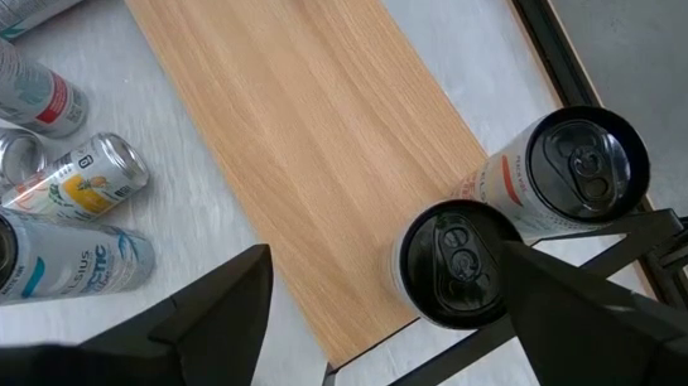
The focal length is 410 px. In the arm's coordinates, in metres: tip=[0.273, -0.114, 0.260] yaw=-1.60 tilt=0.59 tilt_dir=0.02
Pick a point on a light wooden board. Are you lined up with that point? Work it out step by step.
Light wooden board: at (336, 134)
Spot straight below the gripper: (366, 287)
Gap right in the picture ≈ -0.025 m
Gap up in the picture ≈ 0.125 m
Picture right, in the arm's axes = (cos(yaw), sin(yaw)) = (cos(-1.60), sin(-1.60)) = (-0.029, -1.000)
Picture up, in the arm's axes = (-sin(yaw), cos(yaw)) = (1.000, -0.029)
Move = gap right × picture right + gap up × picture up = -0.025 × (-0.029, -1.000) + 0.125 × (1.000, -0.029) = (0.126, 0.021) m
Goal = tip + move = (0.273, -0.114) + (0.126, 0.021) = (0.399, -0.093) m
Length of the move = √(0.126² + 0.021²) = 0.128 m
Lined up (within 0.02 m)? 0.128 ≥ 0.02, so no
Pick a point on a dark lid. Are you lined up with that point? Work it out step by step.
Dark lid: at (456, 236)
Spot straight below the gripper: (366, 287)
Gap right in the picture ≈ 0.034 m
Gap up in the picture ≈ 0.018 m
Picture right, in the arm's axes = (cos(yaw), sin(yaw)) = (cos(-1.60), sin(-1.60)) = (-0.029, -1.000)
Picture up, in the arm's axes = (-sin(yaw), cos(yaw)) = (1.000, -0.029)
Move = gap right × picture right + gap up × picture up = 0.034 × (-0.029, -1.000) + 0.018 × (1.000, -0.029) = (0.017, -0.035) m
Goal = tip + move = (0.273, -0.114) + (0.017, -0.035) = (0.290, -0.149) m
Length of the move = √(0.017² + (-0.035)²) = 0.039 m
Lined up (within 0.02 m)? 0.039 ≥ 0.02, so no
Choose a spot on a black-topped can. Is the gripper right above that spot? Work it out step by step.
Black-topped can: at (563, 181)
Spot straight below the gripper: (366, 287)
Gap right in the picture ≈ 0.084 m
Gap up in the picture ≈ 0.042 m
Picture right, in the arm's axes = (cos(yaw), sin(yaw)) = (cos(-1.60), sin(-1.60)) = (-0.029, -1.000)
Picture up, in the arm's axes = (-sin(yaw), cos(yaw)) = (1.000, -0.029)
Move = gap right × picture right + gap up × picture up = 0.084 × (-0.029, -1.000) + 0.042 × (1.000, -0.029) = (0.040, -0.085) m
Goal = tip + move = (0.273, -0.114) + (0.040, -0.085) = (0.313, -0.199) m
Length of the move = √(0.040² + (-0.085)²) = 0.094 m
Lined up (within 0.02 m)? 0.094 ≥ 0.02, so no
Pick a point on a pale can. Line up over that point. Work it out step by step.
Pale can: at (22, 256)
Spot straight below the gripper: (366, 287)
Gap right in the picture ≈ -0.189 m
Gap up in the picture ≈ 0.012 m
Picture right, in the arm's axes = (cos(yaw), sin(yaw)) = (cos(-1.60), sin(-1.60)) = (-0.029, -1.000)
Picture up, in the arm's axes = (-sin(yaw), cos(yaw)) = (1.000, -0.029)
Move = gap right × picture right + gap up × picture up = -0.189 × (-0.029, -1.000) + 0.012 × (1.000, -0.029) = (0.017, 0.189) m
Goal = tip + move = (0.273, -0.114) + (0.017, 0.189) = (0.290, 0.075) m
Length of the move = √(0.017² + 0.189²) = 0.190 m
Lined up before the move (within 0.02 m)? 0.190 ≥ 0.02, so no
